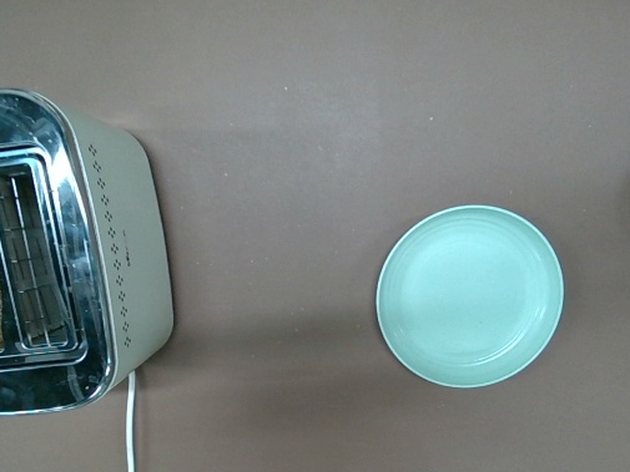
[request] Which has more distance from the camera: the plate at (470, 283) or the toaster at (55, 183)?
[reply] the plate
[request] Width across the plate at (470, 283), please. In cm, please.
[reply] 19.8 cm
